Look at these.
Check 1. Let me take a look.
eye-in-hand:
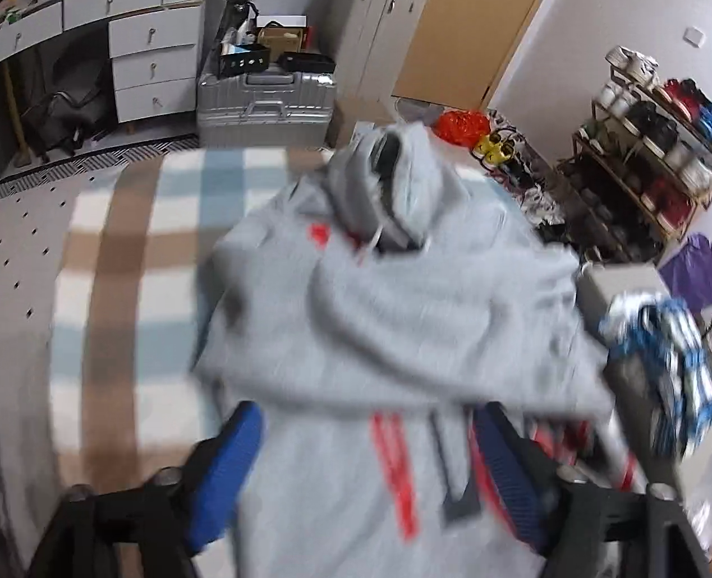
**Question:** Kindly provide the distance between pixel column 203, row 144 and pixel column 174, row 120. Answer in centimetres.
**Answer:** 26.2 cm

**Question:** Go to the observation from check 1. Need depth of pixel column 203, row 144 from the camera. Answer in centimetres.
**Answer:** 111.5 cm

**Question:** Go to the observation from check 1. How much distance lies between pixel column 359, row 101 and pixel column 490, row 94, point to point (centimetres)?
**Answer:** 117.4 cm

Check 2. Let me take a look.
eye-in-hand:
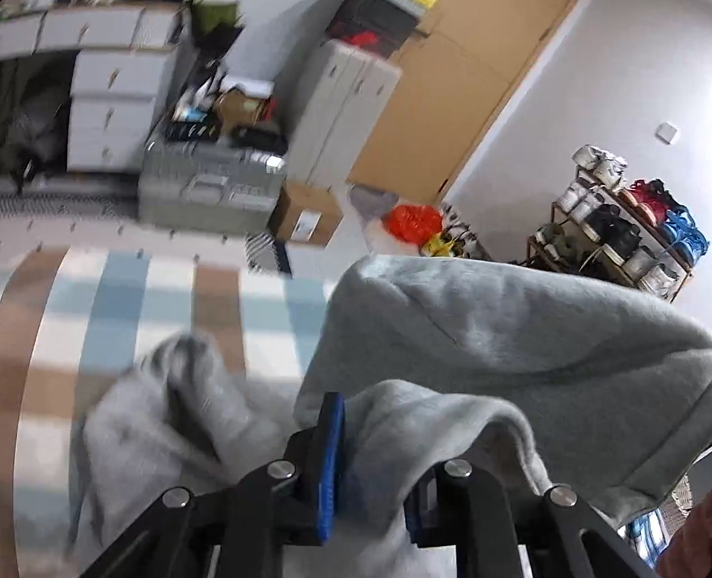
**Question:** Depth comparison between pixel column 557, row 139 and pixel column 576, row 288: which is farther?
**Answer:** pixel column 557, row 139

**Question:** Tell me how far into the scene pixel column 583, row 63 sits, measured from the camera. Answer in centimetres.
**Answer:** 132.7 cm

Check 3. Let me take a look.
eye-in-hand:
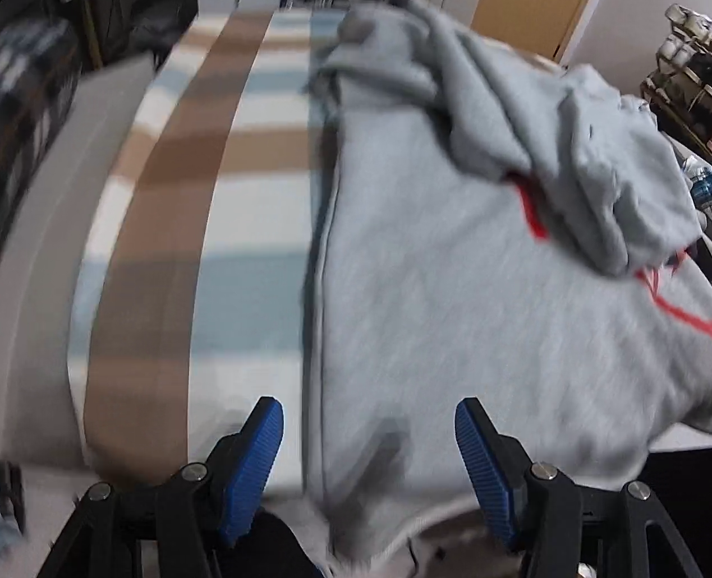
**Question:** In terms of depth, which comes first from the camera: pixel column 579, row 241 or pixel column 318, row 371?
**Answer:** pixel column 318, row 371

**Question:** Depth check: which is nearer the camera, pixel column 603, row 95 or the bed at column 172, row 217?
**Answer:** the bed at column 172, row 217

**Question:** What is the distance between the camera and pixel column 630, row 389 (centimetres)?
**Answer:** 15.3 cm

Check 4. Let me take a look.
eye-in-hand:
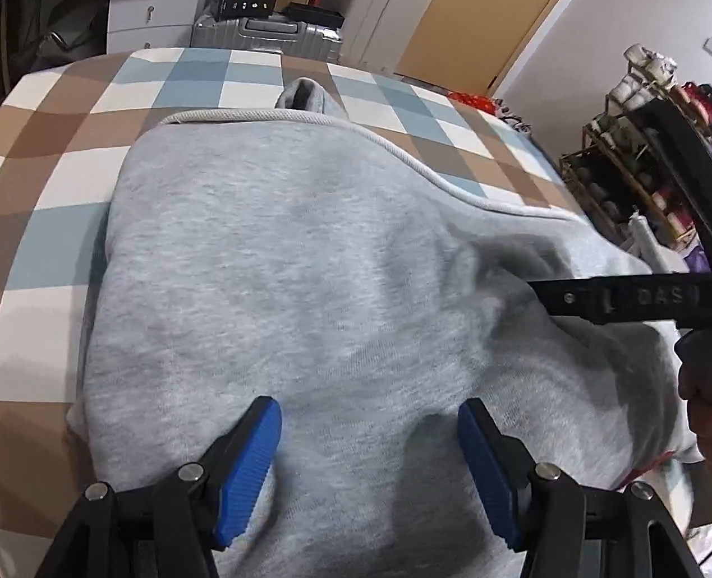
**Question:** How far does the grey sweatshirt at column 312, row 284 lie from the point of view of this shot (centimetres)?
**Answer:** 13.2 cm

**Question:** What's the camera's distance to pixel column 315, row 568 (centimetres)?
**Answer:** 8.1 cm

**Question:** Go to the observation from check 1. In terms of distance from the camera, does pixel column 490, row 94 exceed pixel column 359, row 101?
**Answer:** yes

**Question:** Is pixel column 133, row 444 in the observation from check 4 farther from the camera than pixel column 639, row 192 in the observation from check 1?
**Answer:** no

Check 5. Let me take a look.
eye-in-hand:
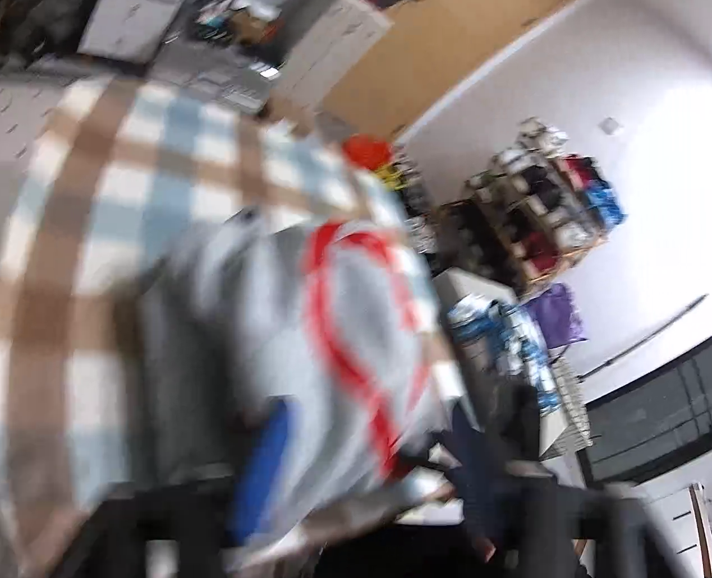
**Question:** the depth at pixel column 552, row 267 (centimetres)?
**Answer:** 131.5 cm

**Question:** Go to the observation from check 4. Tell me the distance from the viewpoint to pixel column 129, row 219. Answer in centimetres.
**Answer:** 11.4 cm

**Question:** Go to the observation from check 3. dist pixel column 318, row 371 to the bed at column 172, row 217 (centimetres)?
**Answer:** 12.8 cm

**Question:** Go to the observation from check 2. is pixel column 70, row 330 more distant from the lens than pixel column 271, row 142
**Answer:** no

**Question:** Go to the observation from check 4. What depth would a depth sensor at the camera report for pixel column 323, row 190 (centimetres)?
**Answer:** 15.0 cm

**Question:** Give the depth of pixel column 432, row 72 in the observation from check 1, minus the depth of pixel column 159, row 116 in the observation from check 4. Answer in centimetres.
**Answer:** 151.2 cm

